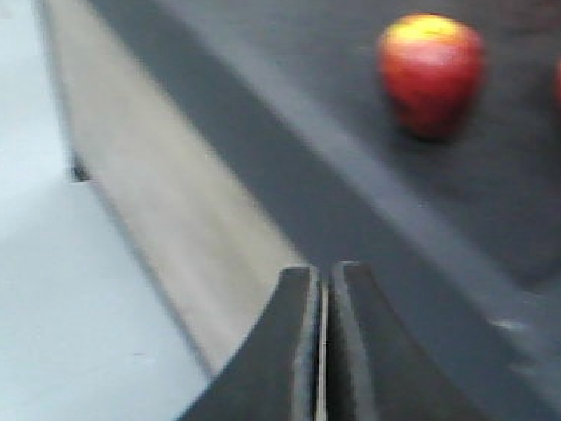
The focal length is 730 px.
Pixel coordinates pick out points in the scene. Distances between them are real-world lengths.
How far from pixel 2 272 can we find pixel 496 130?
1.060 metres

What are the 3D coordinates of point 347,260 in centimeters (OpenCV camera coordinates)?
(3.8, 2.9, 42.2)

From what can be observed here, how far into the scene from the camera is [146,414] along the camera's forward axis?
1.155 m

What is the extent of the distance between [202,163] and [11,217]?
2.656ft

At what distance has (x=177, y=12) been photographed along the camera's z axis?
53.3 centimetres

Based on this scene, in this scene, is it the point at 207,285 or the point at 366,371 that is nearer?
the point at 366,371

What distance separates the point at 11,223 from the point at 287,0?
37.16 inches

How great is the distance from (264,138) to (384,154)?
0.337 ft

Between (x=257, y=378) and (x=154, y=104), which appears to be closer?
(x=257, y=378)

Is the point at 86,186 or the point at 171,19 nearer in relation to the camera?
the point at 171,19

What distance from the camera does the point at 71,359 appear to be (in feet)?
4.021

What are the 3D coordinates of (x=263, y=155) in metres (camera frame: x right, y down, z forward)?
(-0.012, -0.036, 0.476)

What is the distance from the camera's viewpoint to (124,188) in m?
1.151

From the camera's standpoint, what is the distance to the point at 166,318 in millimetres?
1287

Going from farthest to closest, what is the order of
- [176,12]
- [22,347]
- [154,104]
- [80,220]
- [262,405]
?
[80,220], [22,347], [154,104], [176,12], [262,405]

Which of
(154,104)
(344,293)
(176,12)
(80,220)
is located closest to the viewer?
(344,293)

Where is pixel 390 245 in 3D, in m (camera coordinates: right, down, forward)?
(0.056, 0.018, 0.375)

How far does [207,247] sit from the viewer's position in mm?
864

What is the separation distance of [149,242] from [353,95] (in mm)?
616

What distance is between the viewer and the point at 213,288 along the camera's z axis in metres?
0.905

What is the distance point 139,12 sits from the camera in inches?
23.65

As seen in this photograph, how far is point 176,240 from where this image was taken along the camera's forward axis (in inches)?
38.67
